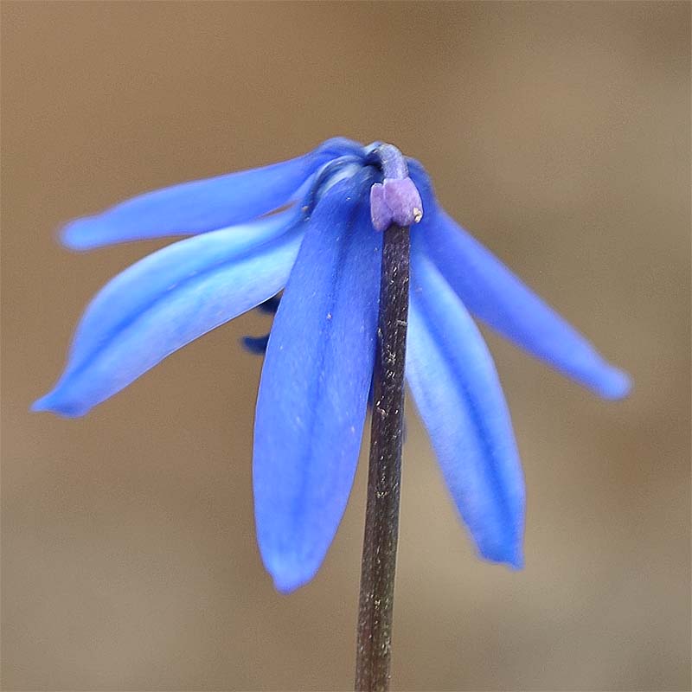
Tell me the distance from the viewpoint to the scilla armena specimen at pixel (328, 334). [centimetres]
5.3 cm
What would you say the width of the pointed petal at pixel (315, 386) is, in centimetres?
0.4 cm
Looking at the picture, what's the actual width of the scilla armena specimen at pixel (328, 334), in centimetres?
2.3 cm
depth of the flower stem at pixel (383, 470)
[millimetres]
49 mm
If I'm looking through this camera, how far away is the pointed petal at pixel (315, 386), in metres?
0.051 m
